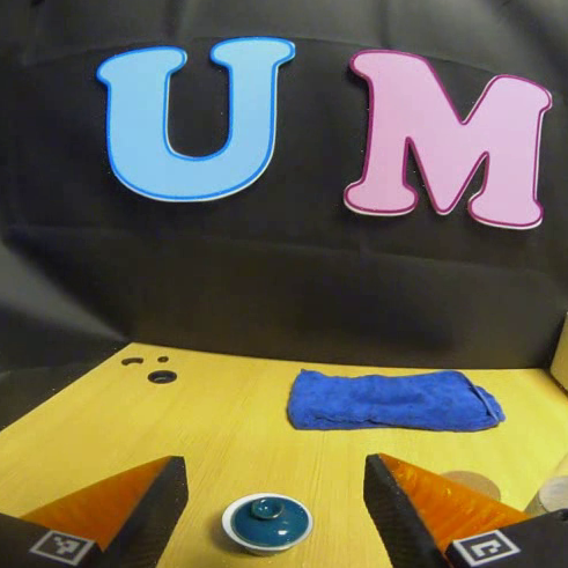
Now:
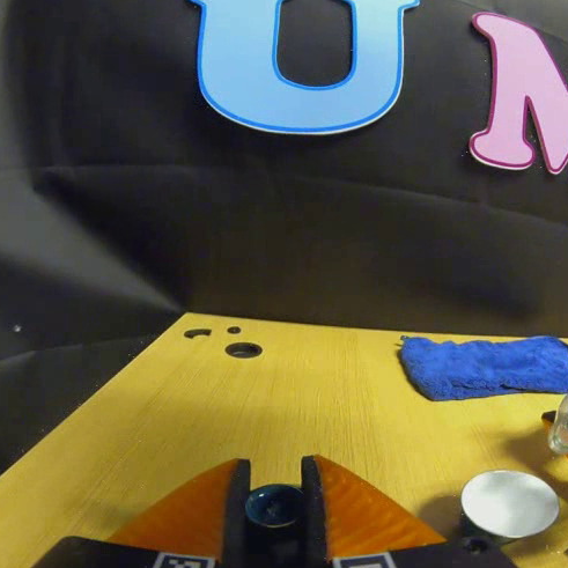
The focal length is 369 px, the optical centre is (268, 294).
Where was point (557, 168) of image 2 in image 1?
[446, 208]
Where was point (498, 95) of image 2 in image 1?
[374, 141]
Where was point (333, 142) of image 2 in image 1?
[219, 205]
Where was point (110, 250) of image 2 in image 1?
[63, 293]
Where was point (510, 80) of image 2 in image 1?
[389, 122]
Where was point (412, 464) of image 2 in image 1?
[241, 480]
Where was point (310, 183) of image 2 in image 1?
[205, 239]
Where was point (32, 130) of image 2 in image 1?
out of view
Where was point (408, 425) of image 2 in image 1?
[264, 448]
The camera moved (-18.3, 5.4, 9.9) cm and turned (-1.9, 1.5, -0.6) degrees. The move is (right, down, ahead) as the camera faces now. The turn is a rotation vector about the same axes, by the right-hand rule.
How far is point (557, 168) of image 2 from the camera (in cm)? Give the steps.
Same point in image 1: (446, 208)
Lens distortion: too large to triangulate
Depth ≈ 42.5 cm
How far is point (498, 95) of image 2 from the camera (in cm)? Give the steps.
Same point in image 1: (374, 141)
Lens distortion: too large to triangulate
Depth ≈ 39.1 cm
